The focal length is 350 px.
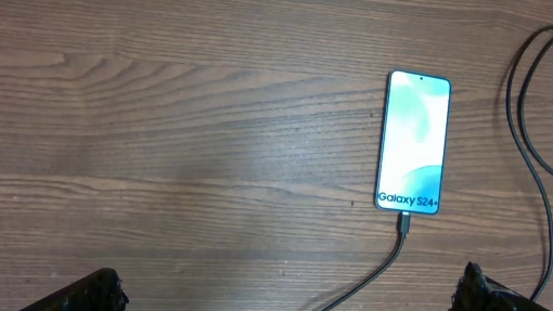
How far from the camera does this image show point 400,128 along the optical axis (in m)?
0.390

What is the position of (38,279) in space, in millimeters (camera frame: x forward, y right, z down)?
(352, -233, 122)

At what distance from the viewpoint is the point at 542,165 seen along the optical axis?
41.2cm

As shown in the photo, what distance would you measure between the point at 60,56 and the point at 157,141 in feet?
0.423

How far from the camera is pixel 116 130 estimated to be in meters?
0.369

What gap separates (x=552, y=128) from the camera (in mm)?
419

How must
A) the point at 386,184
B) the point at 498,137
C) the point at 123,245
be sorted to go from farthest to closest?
1. the point at 498,137
2. the point at 386,184
3. the point at 123,245

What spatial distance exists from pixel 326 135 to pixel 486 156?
7.76 inches

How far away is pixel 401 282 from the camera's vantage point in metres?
0.386

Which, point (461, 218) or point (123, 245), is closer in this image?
point (123, 245)

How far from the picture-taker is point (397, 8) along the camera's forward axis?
0.409m

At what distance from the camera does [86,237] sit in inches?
14.11

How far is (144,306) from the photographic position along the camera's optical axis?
35.9cm

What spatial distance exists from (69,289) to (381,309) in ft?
1.220

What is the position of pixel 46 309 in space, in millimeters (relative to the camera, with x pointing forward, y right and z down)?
(71, -46, 31)

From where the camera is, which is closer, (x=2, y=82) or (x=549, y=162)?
(x=2, y=82)

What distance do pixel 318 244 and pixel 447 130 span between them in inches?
7.78

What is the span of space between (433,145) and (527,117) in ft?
0.452

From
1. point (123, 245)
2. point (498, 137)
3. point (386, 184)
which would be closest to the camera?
point (123, 245)

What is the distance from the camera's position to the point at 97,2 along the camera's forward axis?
1.236 feet

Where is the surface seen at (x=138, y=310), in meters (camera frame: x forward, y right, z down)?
(0.358, -0.140, 0.157)

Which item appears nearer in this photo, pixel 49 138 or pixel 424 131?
pixel 49 138

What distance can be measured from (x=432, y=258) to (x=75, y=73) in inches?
17.08
